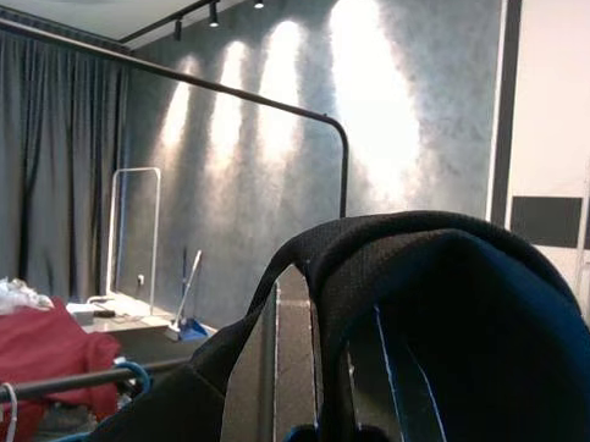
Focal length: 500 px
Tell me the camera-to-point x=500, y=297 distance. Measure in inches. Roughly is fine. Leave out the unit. 4
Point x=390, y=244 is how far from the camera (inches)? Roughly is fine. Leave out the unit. 3
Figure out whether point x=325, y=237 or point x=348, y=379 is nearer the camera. point x=348, y=379
